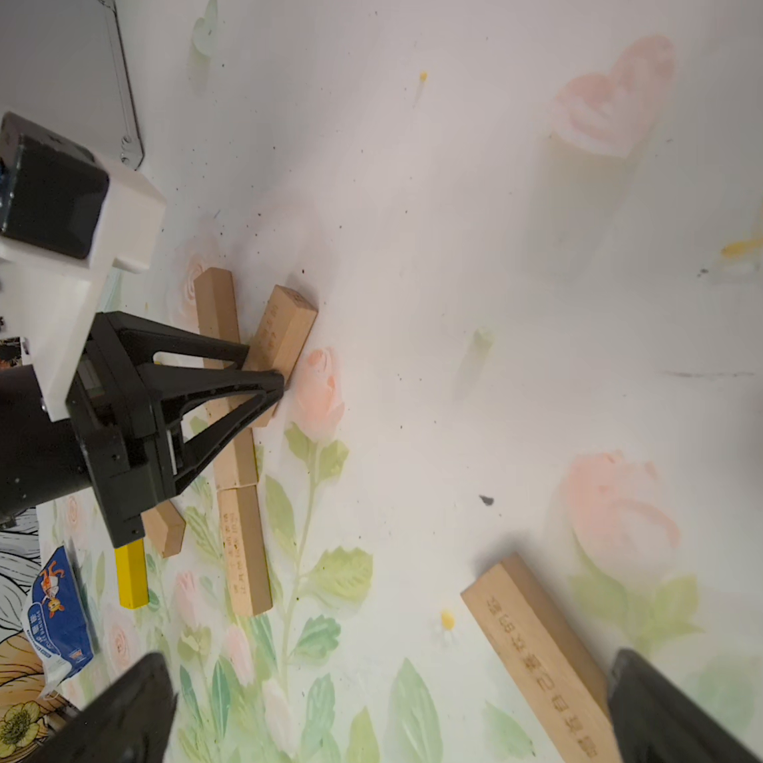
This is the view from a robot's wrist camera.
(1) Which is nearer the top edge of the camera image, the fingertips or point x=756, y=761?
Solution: the fingertips
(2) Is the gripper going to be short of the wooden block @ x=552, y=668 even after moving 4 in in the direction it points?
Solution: nope
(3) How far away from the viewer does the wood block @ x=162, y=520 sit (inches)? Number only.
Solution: 14
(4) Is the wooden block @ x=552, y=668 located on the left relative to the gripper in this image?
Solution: nope
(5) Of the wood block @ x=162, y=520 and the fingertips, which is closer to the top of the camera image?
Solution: the wood block @ x=162, y=520
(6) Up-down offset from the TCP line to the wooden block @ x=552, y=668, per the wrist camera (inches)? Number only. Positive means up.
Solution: -2
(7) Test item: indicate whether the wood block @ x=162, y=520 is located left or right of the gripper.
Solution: left
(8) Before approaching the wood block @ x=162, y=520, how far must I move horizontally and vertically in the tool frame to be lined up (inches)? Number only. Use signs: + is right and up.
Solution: [-7, -6]
